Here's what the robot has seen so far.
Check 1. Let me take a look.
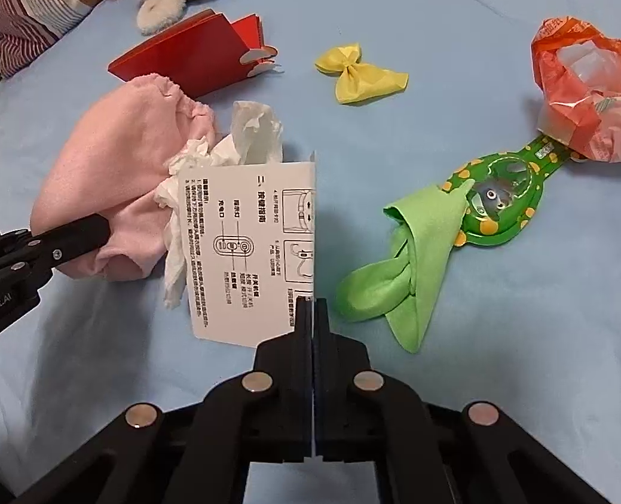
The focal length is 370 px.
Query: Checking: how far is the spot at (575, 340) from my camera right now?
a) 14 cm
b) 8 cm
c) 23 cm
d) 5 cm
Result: a
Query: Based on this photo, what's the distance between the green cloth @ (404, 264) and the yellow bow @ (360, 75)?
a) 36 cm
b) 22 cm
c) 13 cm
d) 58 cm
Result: c
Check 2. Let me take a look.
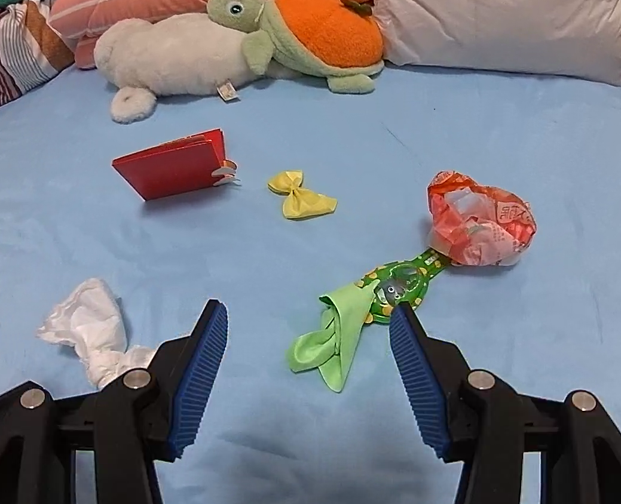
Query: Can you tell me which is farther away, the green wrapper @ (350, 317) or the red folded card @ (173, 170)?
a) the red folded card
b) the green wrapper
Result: a
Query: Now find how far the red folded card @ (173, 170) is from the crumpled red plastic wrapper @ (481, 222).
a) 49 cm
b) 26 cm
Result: b
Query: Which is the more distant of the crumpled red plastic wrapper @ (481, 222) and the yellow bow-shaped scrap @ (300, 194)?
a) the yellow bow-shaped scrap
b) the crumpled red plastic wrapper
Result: a
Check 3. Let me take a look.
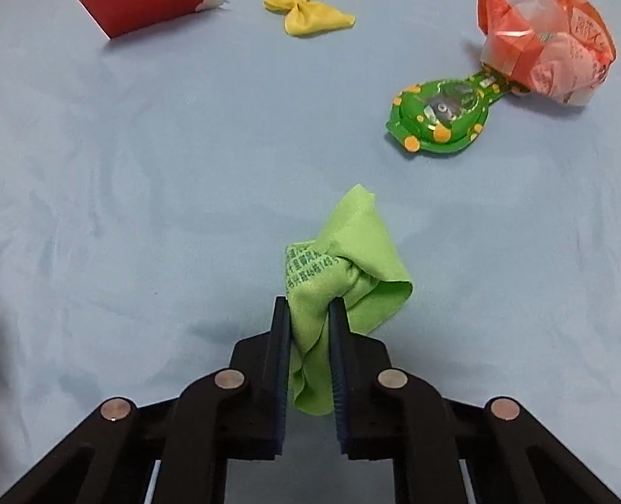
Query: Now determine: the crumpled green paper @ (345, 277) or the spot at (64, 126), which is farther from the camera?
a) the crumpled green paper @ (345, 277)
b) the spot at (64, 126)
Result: b
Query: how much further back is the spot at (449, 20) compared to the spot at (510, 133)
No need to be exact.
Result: 4 cm
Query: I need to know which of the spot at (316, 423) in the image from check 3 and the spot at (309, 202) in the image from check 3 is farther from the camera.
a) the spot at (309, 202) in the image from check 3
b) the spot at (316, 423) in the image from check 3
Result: a
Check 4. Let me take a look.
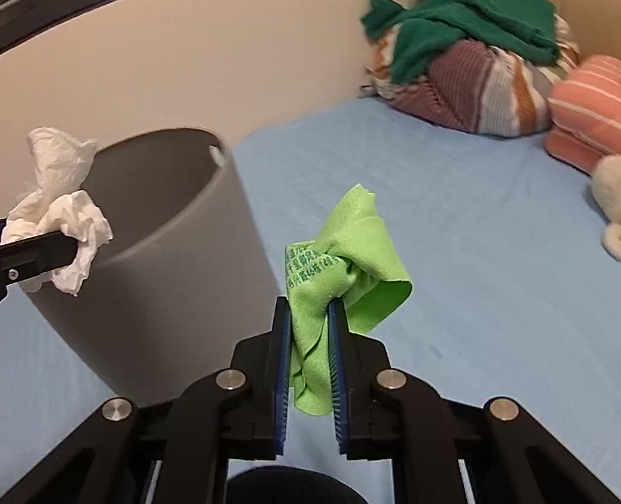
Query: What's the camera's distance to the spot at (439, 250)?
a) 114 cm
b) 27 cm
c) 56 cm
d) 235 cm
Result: c
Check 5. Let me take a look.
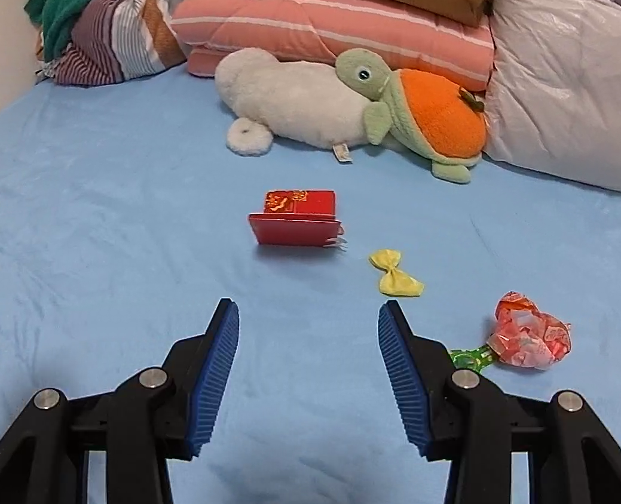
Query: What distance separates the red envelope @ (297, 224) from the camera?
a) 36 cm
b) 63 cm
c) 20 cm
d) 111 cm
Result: a
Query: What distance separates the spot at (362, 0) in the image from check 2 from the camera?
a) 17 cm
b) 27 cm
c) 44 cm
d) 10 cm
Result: c
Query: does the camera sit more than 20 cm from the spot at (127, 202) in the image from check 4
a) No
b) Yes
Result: b
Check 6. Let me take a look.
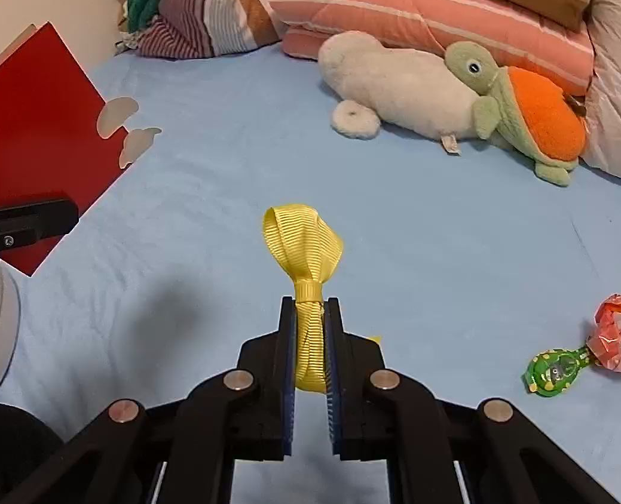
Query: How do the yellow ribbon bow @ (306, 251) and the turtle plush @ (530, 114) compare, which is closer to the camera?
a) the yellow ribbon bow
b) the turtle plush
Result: a
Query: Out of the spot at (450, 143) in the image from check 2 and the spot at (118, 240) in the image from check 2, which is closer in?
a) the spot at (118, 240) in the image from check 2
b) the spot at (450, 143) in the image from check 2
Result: a
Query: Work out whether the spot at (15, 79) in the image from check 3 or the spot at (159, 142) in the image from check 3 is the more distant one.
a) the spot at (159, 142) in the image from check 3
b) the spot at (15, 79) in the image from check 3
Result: b
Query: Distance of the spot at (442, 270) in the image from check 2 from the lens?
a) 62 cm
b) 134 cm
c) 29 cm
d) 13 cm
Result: c
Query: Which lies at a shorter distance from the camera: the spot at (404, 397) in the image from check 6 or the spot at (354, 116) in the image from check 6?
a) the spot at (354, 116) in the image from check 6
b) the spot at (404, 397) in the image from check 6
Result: b
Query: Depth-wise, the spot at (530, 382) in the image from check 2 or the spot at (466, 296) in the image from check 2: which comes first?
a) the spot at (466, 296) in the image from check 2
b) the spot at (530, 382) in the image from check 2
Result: b
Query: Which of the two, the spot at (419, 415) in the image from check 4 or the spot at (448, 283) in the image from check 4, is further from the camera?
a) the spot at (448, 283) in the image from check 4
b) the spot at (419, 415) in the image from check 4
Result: a
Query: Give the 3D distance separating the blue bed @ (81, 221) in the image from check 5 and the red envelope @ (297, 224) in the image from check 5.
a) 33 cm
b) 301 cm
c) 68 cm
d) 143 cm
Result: a
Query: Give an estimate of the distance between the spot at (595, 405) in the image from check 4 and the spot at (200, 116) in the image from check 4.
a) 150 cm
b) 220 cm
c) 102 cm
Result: c
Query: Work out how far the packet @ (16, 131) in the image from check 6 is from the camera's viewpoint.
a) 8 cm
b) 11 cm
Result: b
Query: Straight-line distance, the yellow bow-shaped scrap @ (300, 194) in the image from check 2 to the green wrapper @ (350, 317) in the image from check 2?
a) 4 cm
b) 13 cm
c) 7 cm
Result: b
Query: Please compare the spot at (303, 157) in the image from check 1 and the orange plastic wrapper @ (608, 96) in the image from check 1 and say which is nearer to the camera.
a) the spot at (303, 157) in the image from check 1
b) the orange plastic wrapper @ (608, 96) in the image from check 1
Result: b
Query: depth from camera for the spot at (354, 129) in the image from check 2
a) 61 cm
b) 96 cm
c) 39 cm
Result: c
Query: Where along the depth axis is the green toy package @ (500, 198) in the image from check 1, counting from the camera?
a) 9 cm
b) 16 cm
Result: b
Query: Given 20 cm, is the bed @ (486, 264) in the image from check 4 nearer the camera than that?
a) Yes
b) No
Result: b
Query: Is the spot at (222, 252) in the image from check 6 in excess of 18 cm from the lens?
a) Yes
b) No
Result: a
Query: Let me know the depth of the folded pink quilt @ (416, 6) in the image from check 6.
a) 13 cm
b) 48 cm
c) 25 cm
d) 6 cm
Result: b
